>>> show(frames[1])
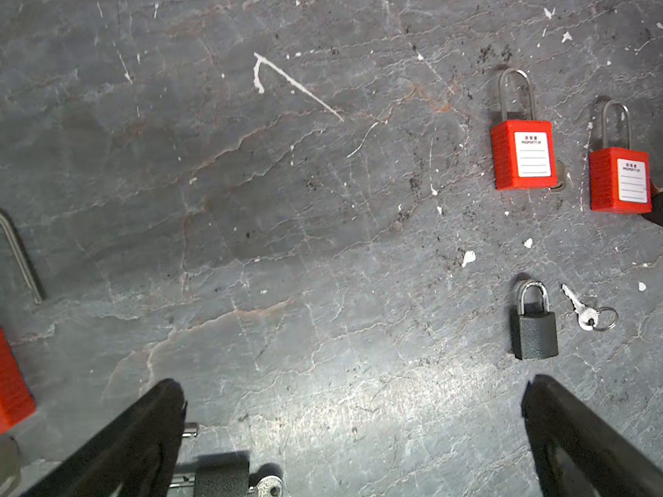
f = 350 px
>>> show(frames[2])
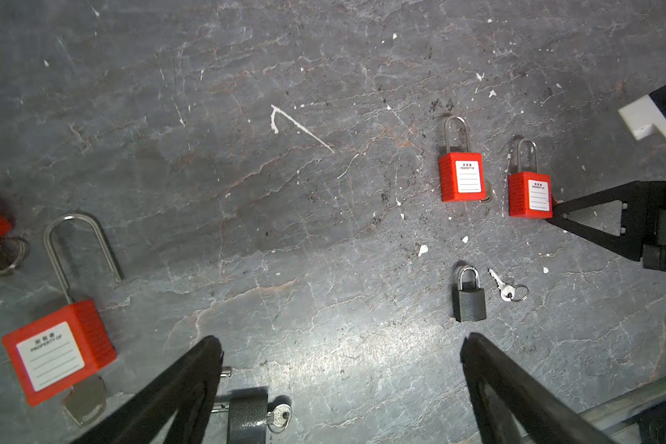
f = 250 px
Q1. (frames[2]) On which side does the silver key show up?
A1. right

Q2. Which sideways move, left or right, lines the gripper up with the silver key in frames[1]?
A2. right

